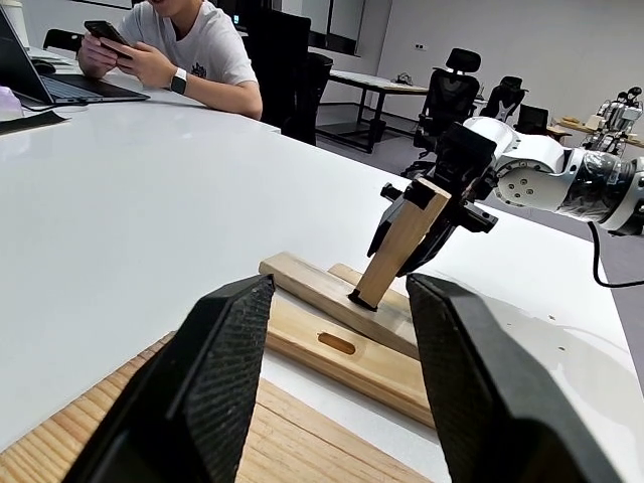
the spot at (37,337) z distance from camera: 8.7 inches
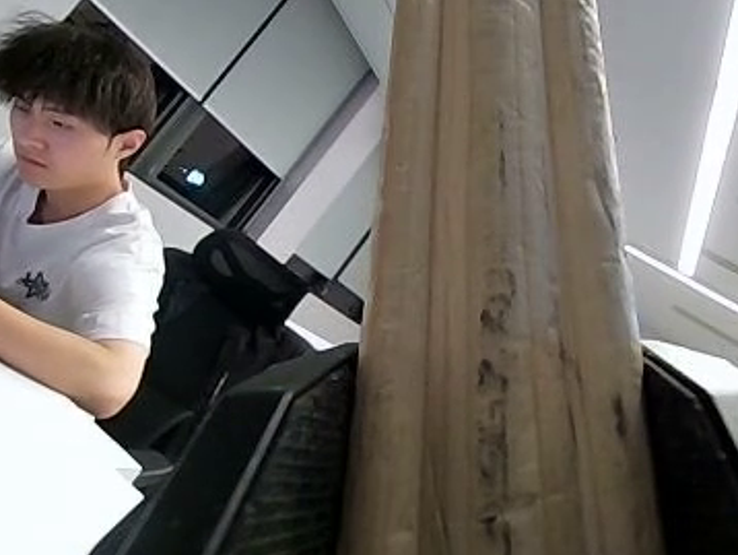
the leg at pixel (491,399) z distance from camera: 3.0 inches
